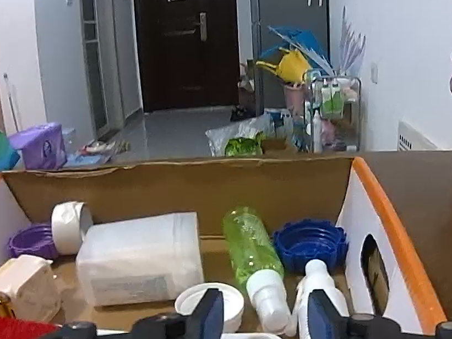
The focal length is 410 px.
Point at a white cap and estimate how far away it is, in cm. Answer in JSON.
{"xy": [266, 290], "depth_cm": 23.3}
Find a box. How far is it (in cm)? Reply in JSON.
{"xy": [339, 190], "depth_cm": 32.0}
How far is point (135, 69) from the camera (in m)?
4.46
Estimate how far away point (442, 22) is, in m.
1.01
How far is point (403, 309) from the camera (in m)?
0.17
